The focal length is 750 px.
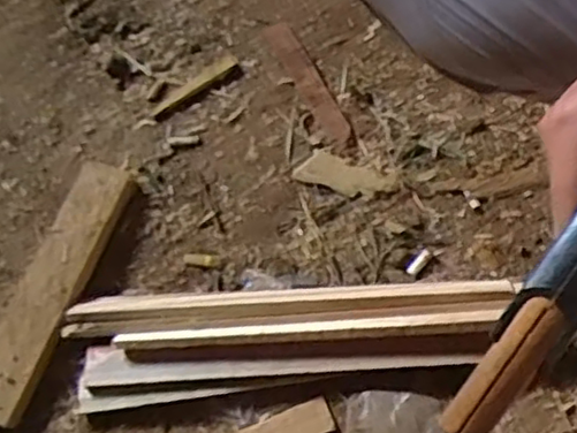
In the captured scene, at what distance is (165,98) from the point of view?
81.9cm

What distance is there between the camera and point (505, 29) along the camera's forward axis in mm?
453

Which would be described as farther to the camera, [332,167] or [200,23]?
[200,23]

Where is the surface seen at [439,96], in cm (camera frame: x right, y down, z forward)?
(16.0, -12.8, 78.3)

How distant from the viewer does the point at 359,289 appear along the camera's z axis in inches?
26.85

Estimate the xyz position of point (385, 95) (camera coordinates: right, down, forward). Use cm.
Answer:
(10.3, -12.9, 79.1)

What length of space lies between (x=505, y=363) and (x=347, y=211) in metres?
0.45

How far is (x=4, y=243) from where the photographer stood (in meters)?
0.78

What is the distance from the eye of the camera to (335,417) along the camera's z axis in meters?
0.66

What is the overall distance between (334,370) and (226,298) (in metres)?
0.12

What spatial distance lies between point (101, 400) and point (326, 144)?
12.48 inches

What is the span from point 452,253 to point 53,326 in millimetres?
368

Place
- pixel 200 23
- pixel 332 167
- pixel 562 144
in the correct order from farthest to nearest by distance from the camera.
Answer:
1. pixel 200 23
2. pixel 332 167
3. pixel 562 144

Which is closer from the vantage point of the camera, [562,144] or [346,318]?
[562,144]

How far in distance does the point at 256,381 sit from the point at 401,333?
0.440 feet

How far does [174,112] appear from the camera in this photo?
2.660 feet

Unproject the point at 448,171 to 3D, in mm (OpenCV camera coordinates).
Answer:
(160, -45, 736)

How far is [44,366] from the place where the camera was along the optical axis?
0.71 meters

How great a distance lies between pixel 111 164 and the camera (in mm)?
797

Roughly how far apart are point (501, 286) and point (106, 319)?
355mm

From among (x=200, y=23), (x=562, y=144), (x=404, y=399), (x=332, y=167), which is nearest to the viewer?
(x=562, y=144)

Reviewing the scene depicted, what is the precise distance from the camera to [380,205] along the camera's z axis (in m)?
0.73

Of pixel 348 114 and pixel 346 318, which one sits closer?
pixel 346 318
